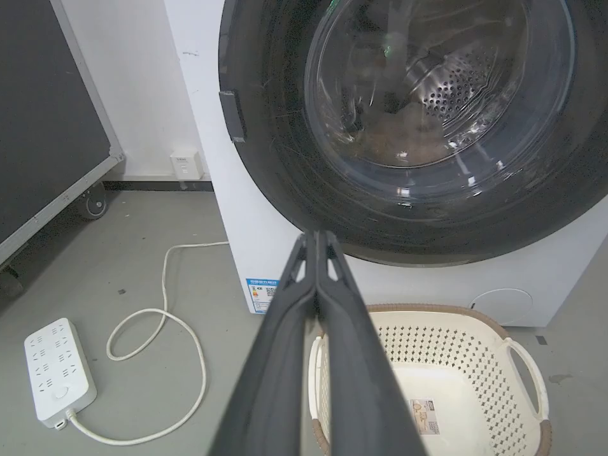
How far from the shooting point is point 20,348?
0.725 metres

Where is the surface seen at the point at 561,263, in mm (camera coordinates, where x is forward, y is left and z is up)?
(482, -425, -60)

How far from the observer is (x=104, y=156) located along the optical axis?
1071 mm

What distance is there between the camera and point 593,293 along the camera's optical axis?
665 millimetres

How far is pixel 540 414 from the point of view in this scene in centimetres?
36.1

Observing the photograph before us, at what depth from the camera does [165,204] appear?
1.161 m

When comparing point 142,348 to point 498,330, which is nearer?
point 498,330

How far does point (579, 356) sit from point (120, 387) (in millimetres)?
903

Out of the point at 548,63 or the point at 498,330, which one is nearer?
the point at 548,63

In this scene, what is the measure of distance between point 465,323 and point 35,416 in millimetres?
811

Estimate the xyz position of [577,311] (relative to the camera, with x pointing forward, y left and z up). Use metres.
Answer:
(0.636, -0.600, -0.186)

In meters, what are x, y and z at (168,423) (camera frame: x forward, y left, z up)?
(0.560, 0.240, -0.348)

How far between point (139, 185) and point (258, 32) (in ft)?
3.554

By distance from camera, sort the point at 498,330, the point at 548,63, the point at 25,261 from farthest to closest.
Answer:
1. the point at 25,261
2. the point at 498,330
3. the point at 548,63

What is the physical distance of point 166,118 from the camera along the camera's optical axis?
3.416 ft

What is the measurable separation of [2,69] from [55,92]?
149 millimetres

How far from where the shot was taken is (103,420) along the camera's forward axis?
578mm

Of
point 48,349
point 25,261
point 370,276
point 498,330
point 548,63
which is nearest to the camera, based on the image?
point 548,63

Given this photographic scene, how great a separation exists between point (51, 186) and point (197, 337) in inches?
24.61

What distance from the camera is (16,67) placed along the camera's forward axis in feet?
2.464

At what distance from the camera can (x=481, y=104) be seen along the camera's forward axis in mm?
389

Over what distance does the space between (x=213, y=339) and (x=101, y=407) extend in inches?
9.06

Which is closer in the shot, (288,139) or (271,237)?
(288,139)
